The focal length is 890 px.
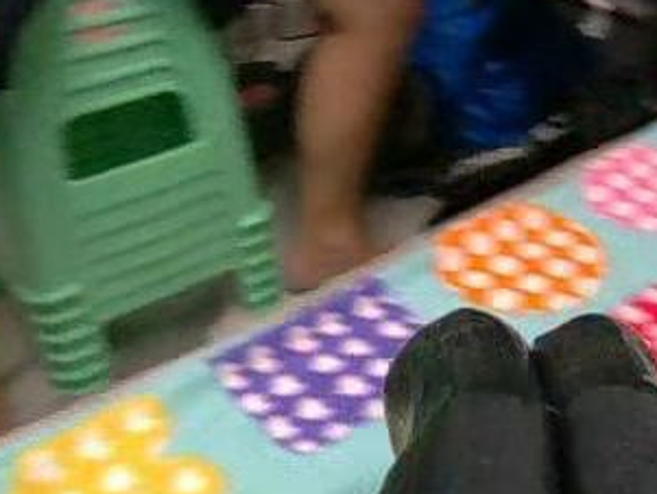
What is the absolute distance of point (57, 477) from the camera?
0.526 meters

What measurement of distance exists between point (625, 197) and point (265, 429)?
14.93 inches

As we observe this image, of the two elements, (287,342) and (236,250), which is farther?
(236,250)

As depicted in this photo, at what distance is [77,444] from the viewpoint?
54.4 centimetres

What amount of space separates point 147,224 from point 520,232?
524 mm

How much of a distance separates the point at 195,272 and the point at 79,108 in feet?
0.825

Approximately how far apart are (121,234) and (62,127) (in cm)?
13.9

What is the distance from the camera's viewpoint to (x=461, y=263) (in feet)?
2.201

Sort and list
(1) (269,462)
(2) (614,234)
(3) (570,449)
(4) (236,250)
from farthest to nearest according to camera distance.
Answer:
(4) (236,250)
(2) (614,234)
(1) (269,462)
(3) (570,449)

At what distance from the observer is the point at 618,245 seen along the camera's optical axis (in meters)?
0.685

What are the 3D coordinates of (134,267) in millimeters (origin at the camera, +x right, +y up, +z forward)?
(-225, -27, 1096)

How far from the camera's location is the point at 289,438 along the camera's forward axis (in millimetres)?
541

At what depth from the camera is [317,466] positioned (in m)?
0.522

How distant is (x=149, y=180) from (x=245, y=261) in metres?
0.179

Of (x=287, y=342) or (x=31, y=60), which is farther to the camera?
(x=31, y=60)

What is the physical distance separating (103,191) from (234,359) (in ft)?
1.622

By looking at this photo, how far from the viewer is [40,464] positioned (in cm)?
53.3

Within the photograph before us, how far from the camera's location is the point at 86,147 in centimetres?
101.5

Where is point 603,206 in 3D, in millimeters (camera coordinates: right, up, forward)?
(231, 34, 728)

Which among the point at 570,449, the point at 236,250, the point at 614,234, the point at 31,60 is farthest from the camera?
the point at 236,250

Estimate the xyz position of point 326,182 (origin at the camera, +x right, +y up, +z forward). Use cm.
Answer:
(0.1, 7.9, 114.0)

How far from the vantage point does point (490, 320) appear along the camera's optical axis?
9.1 centimetres

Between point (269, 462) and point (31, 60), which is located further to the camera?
point (31, 60)
